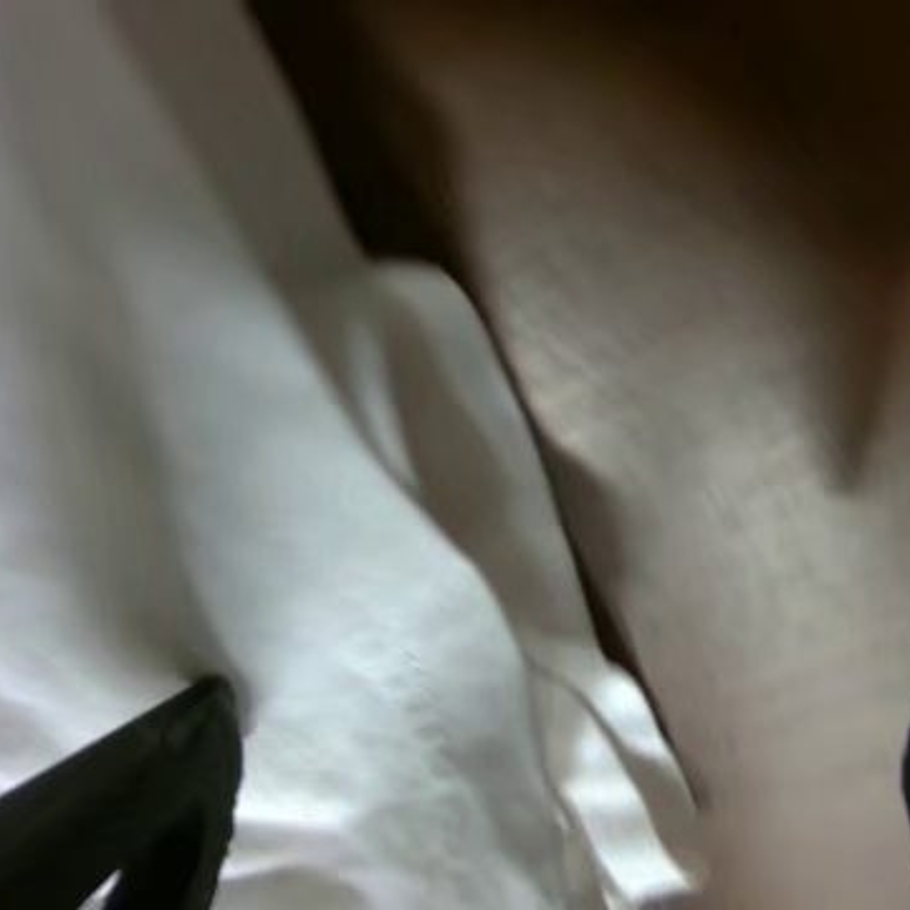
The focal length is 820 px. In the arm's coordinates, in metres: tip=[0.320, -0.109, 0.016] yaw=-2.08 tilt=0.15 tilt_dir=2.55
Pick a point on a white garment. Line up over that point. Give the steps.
White garment: pixel (319, 514)
Spot straight below the gripper: (576, 597)
Gap right in the image ≈ -0.033 m
Gap up in the image ≈ 0.017 m
Image right, in the arm's axes = (cos(yaw), sin(yaw)) = (cos(-2.08), sin(-2.08)) = (-0.487, -0.873)
Image up, in the arm's axes = (-sin(yaw), cos(yaw)) = (0.873, -0.487)
Move = gap right × image right + gap up × image up = -0.033 × (-0.487, -0.873) + 0.017 × (0.873, -0.487) = (0.031, 0.021) m
New position = tip + move = (0.320, -0.109) + (0.031, 0.021) = (0.351, -0.088) m
Distance to move = √(0.031² + 0.021²) = 0.037 m
Lined up already (within 0.02 m)? 0.037 ≥ 0.02, so no
